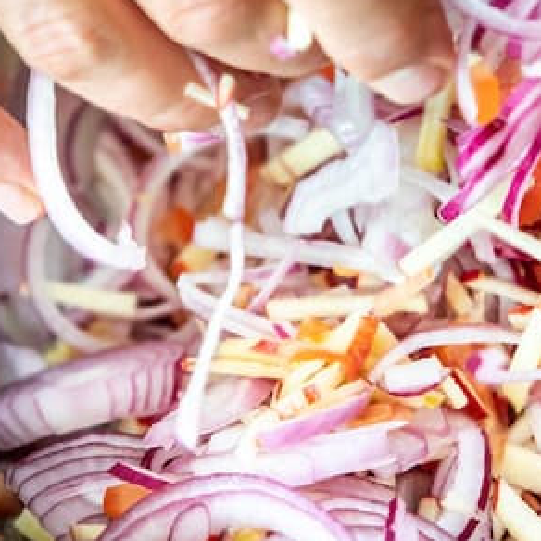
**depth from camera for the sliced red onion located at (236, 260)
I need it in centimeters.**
~39.1 centimeters

